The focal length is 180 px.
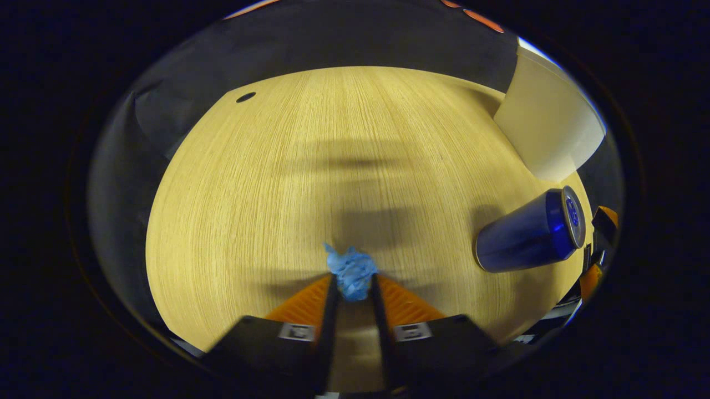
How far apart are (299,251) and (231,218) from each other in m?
0.10

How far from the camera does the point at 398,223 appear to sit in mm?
170

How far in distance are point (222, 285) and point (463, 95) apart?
651 millimetres

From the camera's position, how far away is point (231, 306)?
125mm

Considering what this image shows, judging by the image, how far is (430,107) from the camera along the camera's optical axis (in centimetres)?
27.2

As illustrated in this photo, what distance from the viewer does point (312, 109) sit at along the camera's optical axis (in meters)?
0.26

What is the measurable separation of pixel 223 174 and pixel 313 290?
0.703ft

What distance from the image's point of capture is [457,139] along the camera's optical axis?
23.1 centimetres

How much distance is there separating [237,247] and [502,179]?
368 millimetres

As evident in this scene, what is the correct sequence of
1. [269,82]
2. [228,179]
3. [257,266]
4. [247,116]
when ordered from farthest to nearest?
1. [269,82]
2. [247,116]
3. [228,179]
4. [257,266]

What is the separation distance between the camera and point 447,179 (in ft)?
0.64

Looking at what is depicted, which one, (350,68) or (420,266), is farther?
(350,68)

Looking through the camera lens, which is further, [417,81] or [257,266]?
[417,81]

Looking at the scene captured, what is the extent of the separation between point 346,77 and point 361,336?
532mm

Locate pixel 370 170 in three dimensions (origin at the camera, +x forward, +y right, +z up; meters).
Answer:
(0.199, 0.019, 0.042)

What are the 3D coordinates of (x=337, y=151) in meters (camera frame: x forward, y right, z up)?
(0.212, -0.020, 0.072)

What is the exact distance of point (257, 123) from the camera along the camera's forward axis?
0.25 m

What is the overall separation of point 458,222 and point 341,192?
0.13m

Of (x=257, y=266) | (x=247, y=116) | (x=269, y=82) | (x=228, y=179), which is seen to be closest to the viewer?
(x=257, y=266)

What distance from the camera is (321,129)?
233mm

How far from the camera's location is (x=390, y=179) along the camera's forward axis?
19.4cm

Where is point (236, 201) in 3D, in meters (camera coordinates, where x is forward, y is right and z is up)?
(0.180, -0.141, 0.001)

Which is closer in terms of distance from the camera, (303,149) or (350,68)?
(303,149)
